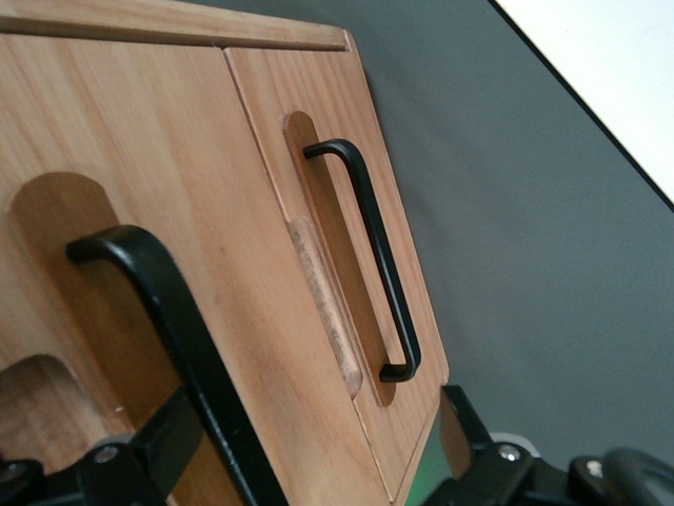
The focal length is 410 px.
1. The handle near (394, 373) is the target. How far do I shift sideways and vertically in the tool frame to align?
4.6 centimetres right, then 4.7 centimetres down
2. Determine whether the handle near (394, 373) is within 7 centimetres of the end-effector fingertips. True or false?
false
